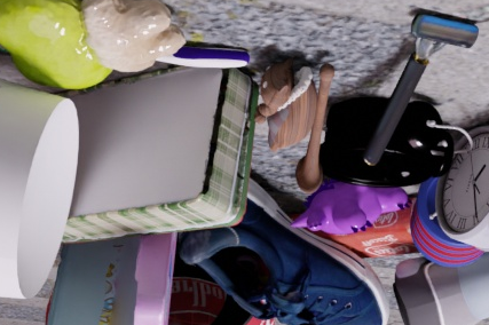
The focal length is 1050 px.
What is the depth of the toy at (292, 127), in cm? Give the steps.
Edges: (321, 64), (308, 194)
Actual span ≈ 9.1 cm
Apparent span = √((321 - 308)² + (194 - 64)²) = 131 px
Depth = focal length × actual span / apparent span = 1050 × 9.1 / 131 = 72.9 cm
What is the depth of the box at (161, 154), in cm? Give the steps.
Edges: (78, 154), (252, 154)
Actual span ≈ 12.7 cm
Apparent span = 252 - 78 = 174 px
Depth = focal length × actual span / apparent span = 1050 × 12.7 / 174 = 76.6 cm
